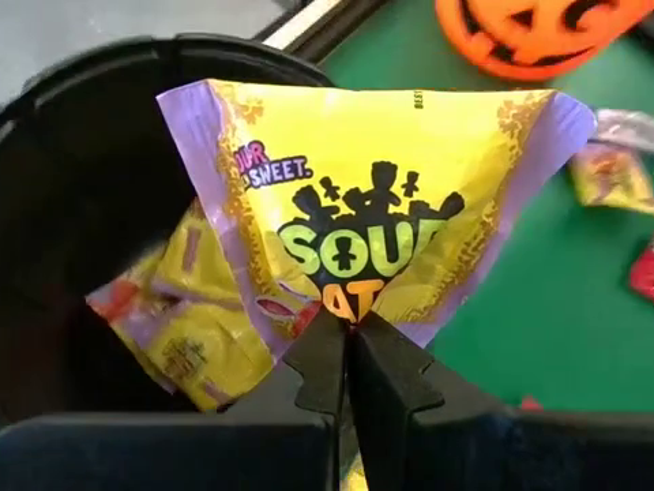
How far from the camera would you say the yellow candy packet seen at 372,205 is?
9.8 cm
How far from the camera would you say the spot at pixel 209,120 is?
9.9 cm
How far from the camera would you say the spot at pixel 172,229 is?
26.6 cm
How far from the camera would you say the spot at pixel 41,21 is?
126.0 cm
